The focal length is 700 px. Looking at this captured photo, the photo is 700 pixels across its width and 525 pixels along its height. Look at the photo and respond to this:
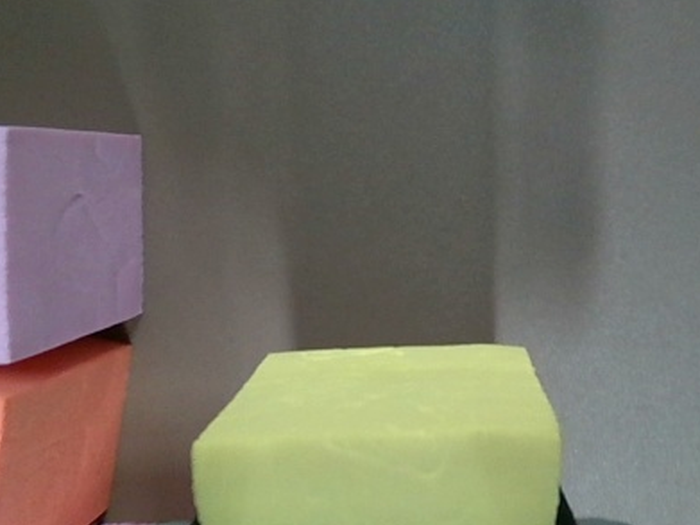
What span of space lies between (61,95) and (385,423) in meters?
0.182

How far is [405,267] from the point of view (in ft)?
0.733

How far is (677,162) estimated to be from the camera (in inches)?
7.92

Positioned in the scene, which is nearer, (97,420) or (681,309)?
(681,309)

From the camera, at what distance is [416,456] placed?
0.115 meters

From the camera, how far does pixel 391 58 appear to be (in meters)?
0.218

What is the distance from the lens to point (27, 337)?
0.619 ft

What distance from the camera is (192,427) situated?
0.805 feet

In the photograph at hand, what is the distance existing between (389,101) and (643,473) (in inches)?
5.66

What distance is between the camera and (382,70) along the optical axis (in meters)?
0.219

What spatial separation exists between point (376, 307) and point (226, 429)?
110 millimetres

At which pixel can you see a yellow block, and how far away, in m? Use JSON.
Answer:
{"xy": [380, 481], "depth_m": 0.116}

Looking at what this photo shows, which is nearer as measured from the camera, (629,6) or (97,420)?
(629,6)

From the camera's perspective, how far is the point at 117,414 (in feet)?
0.810

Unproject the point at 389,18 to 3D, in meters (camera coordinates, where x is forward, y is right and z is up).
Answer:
(0.216, 0.013, 0.077)

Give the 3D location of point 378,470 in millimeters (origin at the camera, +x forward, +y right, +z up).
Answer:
(116, 5, -34)

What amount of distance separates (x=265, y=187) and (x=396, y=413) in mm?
125
